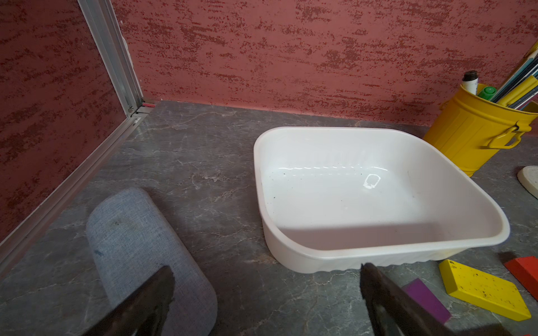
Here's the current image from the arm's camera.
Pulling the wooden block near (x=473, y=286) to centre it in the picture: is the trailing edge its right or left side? right
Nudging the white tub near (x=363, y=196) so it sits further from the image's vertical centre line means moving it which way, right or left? right
